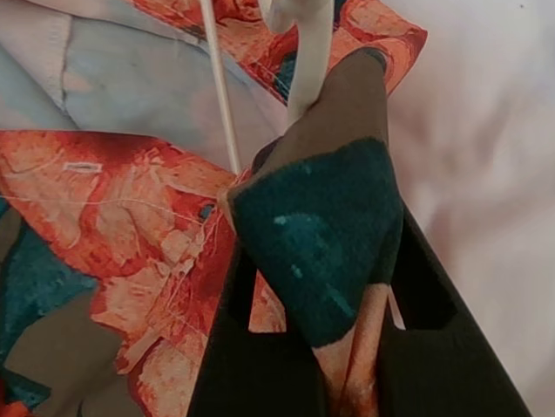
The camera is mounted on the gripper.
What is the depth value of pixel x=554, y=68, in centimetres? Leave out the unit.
18.9
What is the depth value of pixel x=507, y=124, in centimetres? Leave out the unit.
19.2
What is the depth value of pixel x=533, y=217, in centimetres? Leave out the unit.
19.1
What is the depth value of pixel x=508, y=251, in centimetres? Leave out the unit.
19.3
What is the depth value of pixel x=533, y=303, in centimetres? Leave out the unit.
19.1
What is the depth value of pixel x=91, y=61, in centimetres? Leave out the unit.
21.9
